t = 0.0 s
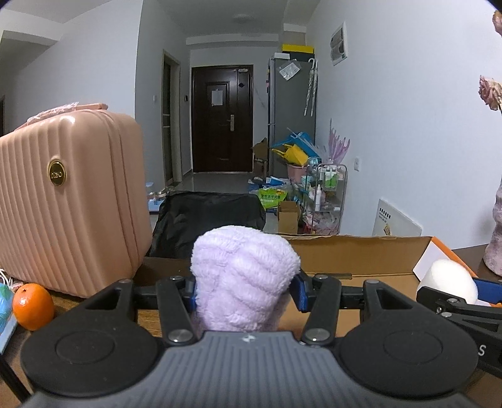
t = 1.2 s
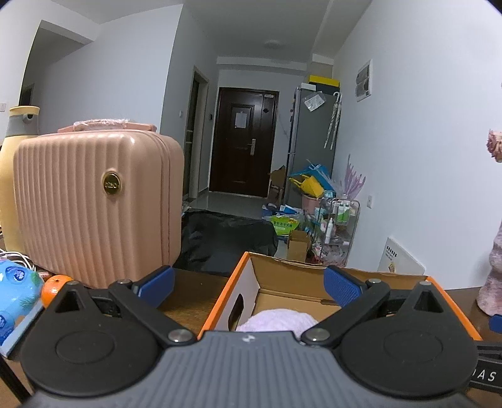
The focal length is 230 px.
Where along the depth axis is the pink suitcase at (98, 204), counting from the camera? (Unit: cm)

Maybe 24.2 centimeters.

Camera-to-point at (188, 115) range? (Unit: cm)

327.9 centimeters, roughly.

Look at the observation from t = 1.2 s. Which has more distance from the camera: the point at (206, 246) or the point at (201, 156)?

It would be the point at (201, 156).

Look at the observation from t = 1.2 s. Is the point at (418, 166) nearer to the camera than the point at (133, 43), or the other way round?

The point at (418, 166) is nearer.

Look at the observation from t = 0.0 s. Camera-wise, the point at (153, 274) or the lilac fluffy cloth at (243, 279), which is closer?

That would be the lilac fluffy cloth at (243, 279).

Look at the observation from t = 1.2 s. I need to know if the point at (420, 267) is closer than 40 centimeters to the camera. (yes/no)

no

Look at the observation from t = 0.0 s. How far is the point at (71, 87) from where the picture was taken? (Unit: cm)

Estimated at 190.1 centimeters.

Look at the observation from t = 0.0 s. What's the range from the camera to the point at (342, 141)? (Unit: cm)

That's 180.8 centimeters.

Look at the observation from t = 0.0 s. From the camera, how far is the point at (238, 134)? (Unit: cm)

435.0 centimeters from the camera.

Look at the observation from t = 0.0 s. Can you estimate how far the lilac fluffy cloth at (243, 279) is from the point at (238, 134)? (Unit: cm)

Approximately 450.1 centimeters.

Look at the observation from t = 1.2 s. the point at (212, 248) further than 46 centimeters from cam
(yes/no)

yes

